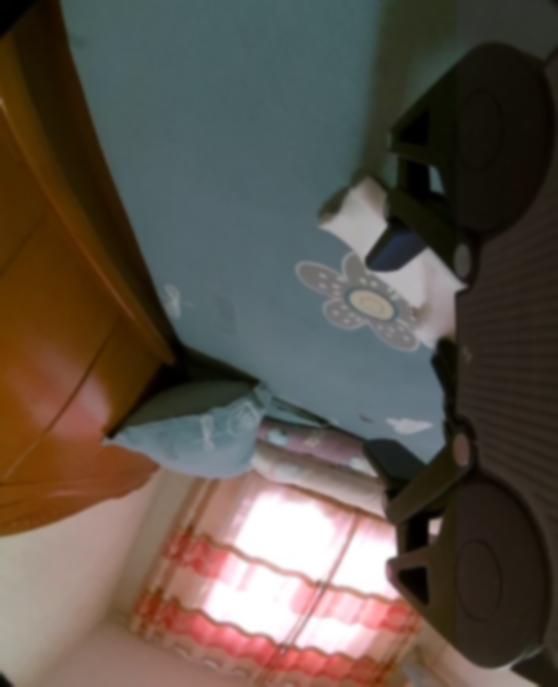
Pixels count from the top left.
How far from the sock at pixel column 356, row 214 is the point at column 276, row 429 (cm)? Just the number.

74.9

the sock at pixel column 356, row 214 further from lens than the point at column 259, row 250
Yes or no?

no

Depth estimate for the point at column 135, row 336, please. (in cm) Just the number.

51.0

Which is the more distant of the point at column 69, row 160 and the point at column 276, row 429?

point at column 276, row 429

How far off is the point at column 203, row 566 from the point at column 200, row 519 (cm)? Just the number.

39.2

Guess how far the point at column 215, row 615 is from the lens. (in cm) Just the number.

180.1

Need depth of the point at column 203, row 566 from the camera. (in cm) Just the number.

193.2

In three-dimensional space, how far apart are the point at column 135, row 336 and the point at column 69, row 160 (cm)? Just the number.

36.5

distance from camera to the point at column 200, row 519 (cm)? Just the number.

204.5

